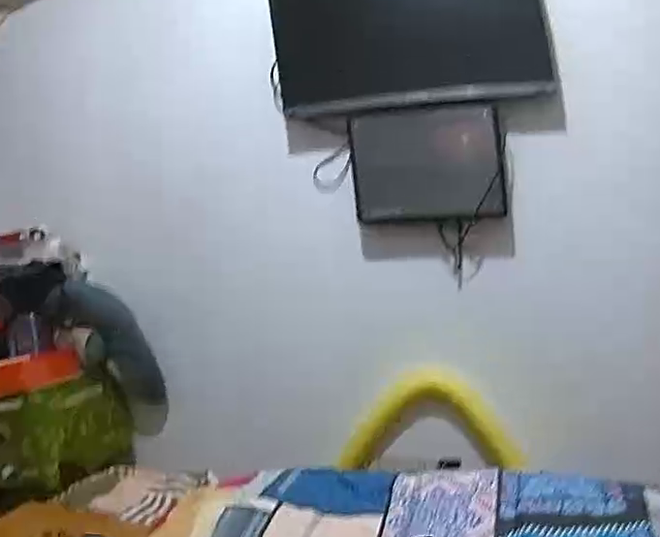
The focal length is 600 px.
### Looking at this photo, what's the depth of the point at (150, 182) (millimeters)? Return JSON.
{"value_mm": 1862}

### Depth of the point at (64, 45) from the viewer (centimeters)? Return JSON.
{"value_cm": 193.2}

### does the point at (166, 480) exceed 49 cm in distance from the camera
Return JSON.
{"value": true}

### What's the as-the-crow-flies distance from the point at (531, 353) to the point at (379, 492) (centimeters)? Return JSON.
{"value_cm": 82.4}

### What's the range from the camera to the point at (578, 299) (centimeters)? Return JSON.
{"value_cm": 151.1}

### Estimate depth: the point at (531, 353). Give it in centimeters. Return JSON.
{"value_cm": 155.9}

